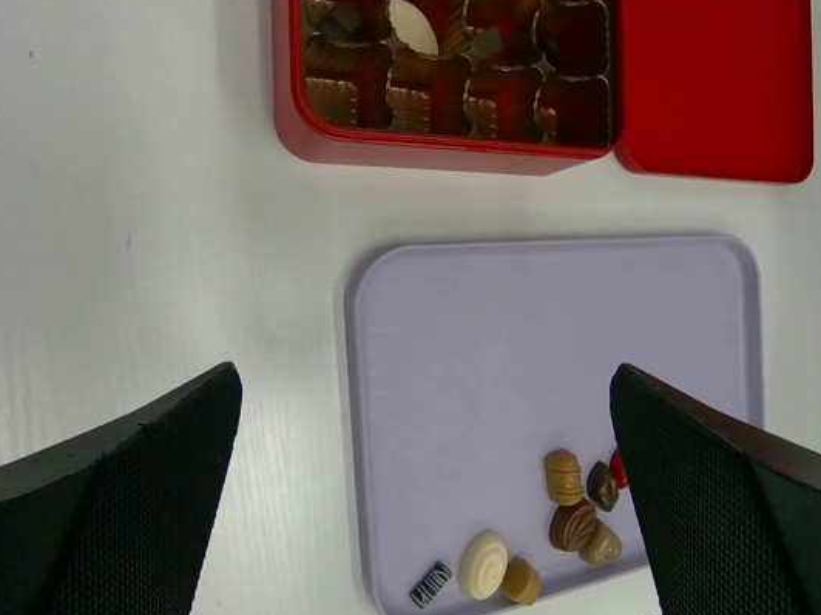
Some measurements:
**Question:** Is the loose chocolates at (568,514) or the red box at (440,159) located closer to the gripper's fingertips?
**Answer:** red box

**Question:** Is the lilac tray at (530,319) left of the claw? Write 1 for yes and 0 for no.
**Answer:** 0

